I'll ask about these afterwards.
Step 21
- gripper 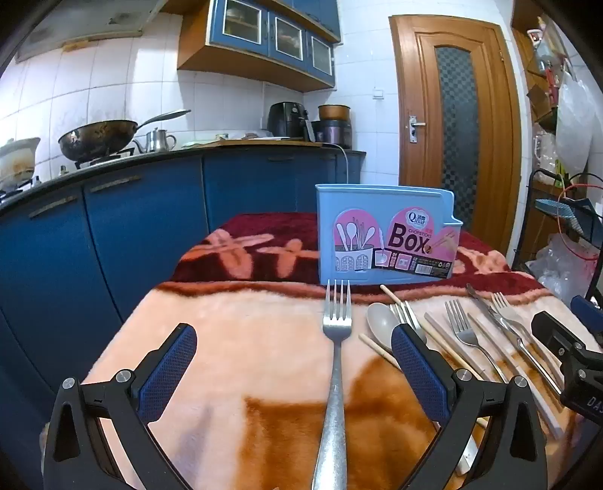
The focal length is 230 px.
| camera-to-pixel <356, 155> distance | 145.3 centimeters |
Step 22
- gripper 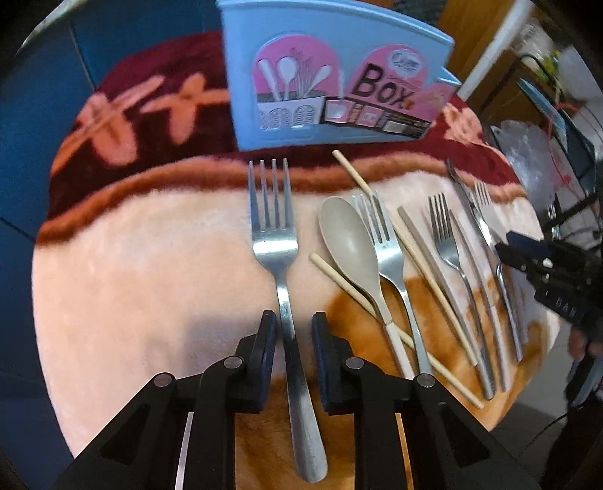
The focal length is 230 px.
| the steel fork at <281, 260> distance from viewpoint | 12.7 centimeters |
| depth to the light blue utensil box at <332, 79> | 10.8 centimeters |
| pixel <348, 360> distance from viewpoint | 7.7 centimeters |
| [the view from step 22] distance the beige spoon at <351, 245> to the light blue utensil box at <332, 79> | 10.2 centimeters |
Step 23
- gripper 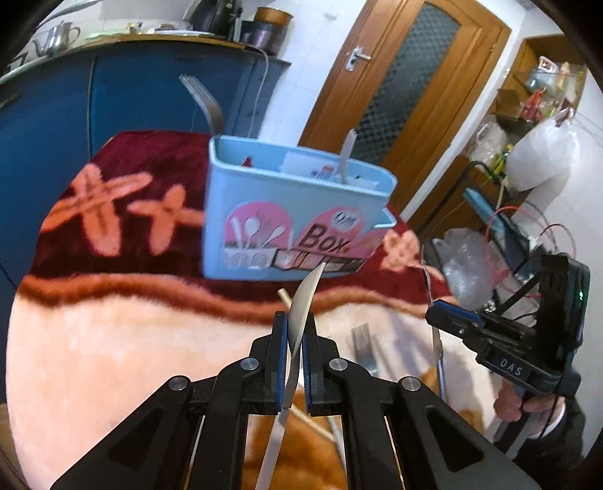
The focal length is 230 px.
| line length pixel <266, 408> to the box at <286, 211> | 12.9 centimeters |
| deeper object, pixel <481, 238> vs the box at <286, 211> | Pixel <481, 238> |
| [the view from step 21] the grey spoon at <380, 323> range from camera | 18.7 centimeters |
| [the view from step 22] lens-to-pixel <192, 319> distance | 11.5 centimeters |
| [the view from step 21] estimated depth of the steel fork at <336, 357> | 16.3 centimeters |
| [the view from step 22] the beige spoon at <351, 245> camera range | 13.2 centimeters |
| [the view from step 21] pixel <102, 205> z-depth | 42.9 centimeters |
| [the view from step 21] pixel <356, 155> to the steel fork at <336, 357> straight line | 155.3 centimeters |
